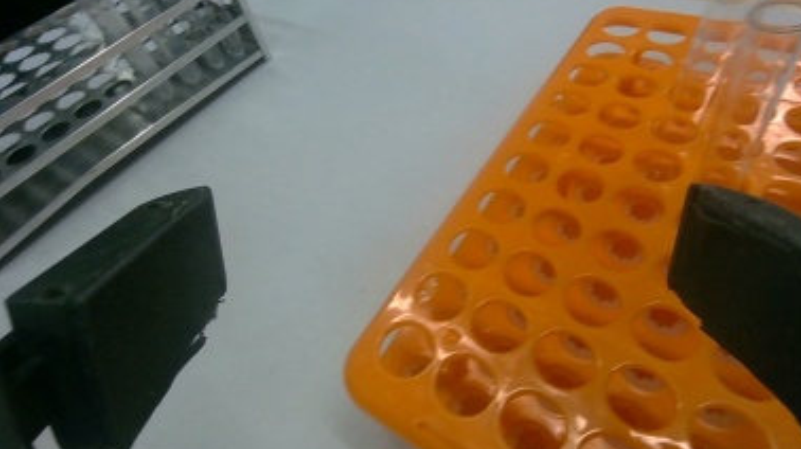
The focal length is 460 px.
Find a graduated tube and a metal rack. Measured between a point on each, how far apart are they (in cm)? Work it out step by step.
Graduated tube: pixel (755, 81), depth ≈ 13.5 cm
Metal rack: pixel (64, 104), depth ≈ 30.0 cm
Offset across the image ≈ 33.1 cm
Depth offset = 30.0 - 13.5 = 16.5 cm
Total distance = sqrt(offset across the image^2 + depth offset^2) = sqrt(33.1^2 + 16.5^2) = 37.0 cm
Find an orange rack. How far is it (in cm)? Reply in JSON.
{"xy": [532, 354], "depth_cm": 14.2}
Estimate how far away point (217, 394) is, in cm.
20.5
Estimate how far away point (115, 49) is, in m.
0.28
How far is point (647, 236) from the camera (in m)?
0.16
